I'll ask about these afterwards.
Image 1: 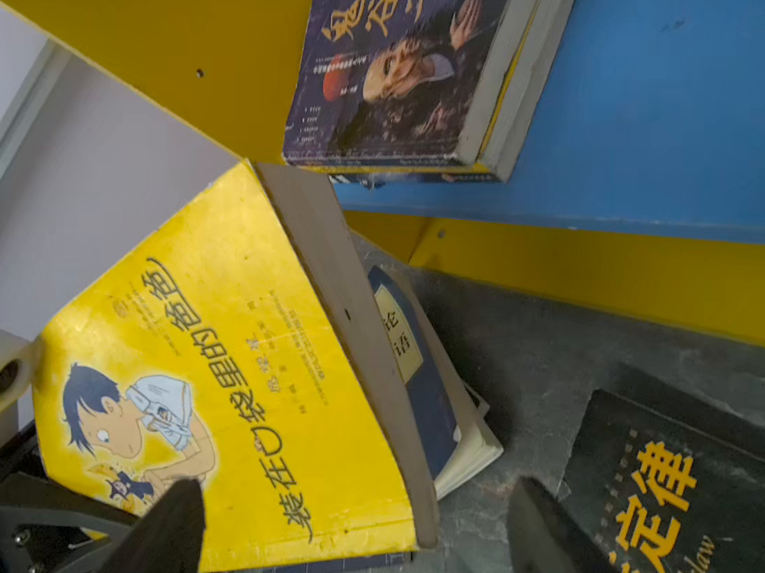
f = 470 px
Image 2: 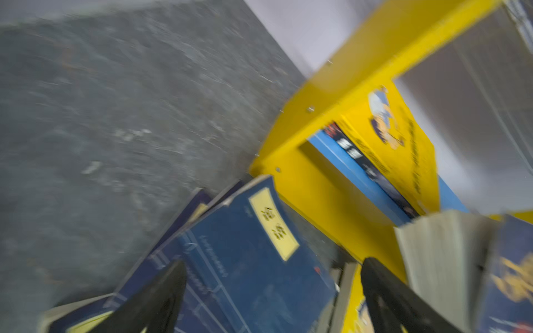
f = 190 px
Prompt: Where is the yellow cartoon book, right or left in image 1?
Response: left

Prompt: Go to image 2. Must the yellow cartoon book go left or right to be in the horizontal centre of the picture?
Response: left

